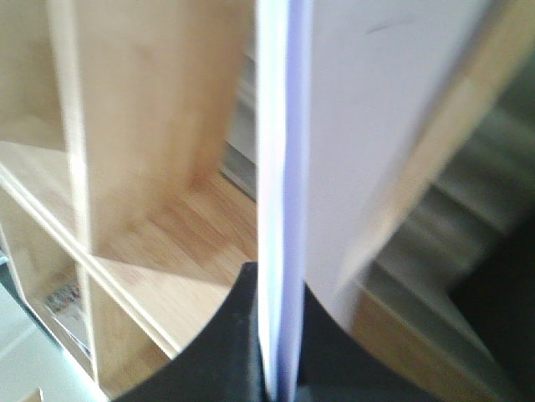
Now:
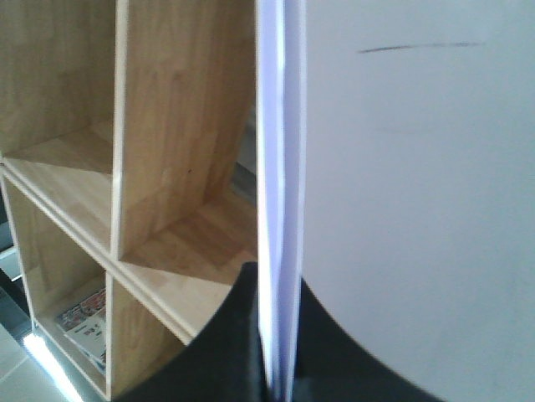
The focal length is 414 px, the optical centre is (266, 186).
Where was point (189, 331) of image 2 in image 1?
[163, 335]
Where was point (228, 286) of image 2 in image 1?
[214, 286]
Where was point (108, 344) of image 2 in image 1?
[90, 334]
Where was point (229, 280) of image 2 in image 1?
[213, 279]
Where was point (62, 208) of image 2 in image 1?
[32, 193]
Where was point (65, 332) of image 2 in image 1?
[54, 315]
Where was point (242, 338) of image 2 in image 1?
on the gripper
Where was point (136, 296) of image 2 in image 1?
[111, 293]
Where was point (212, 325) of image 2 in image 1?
on the gripper
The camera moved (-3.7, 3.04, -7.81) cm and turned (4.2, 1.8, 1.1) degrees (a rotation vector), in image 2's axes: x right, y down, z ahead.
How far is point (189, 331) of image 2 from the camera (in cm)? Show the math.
Same point in image 1: (163, 335)
Lens distortion: small
Without the rotation = (163, 335) rotated by (-4.2, -1.8, -1.1) degrees = (149, 374)
Disparity in y = 374 - 331 = 43 px
Pixels from centre = 374 - 186 = 188 px
Depth = (focal length · move down - pixels from centre · move ahead) / disparity = (414 · 3.04 - 188 · (-7.81)) / 43 = (1258.56 - (-1468.28)) / 43 = 2726.84 / 43 = 63.4 cm
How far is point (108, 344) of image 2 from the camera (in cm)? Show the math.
Same point in image 1: (90, 334)
Lens distortion: small
Without the rotation = (90, 334) rotated by (-4.2, -1.8, -1.1) degrees = (72, 375)
Disparity in x = 72 - 108 = -36 px
Pixels from centre = 72 - 266 = -194 px
Depth = (focal length · move right - pixels from centre · move ahead) / disparity = (414 · (-3.7) - (-194) · (-7.81)) / (-36) = (-1531.8 - 1515.14) / (-36) = -3046.94 / (-36) = 84.6 cm
